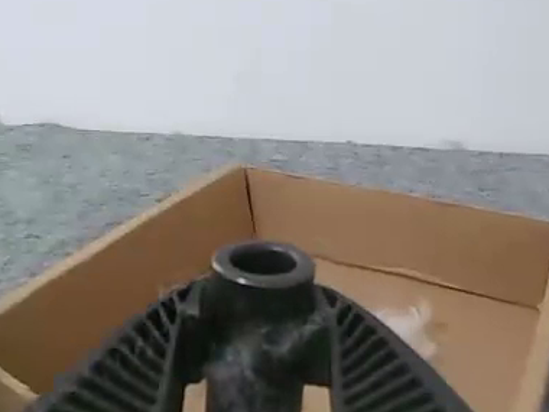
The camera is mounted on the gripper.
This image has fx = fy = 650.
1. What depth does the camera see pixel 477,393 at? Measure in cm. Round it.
22 centimetres
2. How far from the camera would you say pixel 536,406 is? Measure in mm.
164 millimetres
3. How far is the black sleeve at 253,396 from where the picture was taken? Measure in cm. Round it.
11 centimetres
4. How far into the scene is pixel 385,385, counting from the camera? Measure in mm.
93 millimetres
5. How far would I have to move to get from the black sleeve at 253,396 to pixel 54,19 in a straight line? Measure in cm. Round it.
43 centimetres
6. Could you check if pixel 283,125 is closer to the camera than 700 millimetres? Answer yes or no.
Yes
